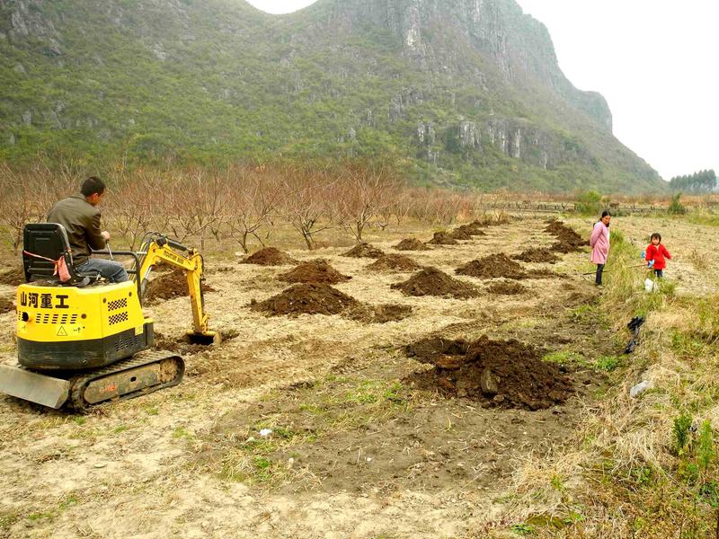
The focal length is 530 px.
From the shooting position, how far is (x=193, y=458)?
5291mm

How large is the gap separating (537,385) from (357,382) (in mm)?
2429

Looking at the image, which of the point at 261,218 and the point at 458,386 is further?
the point at 261,218

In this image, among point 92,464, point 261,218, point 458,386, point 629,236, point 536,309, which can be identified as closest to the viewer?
point 92,464

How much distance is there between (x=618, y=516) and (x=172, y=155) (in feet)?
164

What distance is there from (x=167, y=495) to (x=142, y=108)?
70.9 meters

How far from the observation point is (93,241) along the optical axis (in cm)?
627

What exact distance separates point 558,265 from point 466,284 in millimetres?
5912

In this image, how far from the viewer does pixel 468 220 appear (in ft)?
145

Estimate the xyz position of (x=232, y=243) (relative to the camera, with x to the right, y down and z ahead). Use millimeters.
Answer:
(-6717, -1354, 27899)

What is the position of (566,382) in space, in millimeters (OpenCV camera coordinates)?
(2755, 1499, 7002)

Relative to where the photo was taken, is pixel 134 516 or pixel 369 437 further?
pixel 369 437

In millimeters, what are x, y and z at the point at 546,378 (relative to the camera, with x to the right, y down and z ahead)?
(2464, 1435, 6925)

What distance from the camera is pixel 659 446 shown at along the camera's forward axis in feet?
15.2

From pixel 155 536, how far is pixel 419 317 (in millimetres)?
7978

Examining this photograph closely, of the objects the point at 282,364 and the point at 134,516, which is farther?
the point at 282,364

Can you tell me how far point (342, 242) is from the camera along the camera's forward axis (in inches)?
1120

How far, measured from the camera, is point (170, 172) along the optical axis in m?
28.9

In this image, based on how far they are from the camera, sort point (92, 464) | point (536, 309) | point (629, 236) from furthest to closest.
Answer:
point (629, 236)
point (536, 309)
point (92, 464)

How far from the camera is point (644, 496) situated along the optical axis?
13.1 ft

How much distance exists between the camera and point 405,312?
1178cm

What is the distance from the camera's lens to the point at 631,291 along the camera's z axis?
37.4ft

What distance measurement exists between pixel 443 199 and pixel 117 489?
38.8m
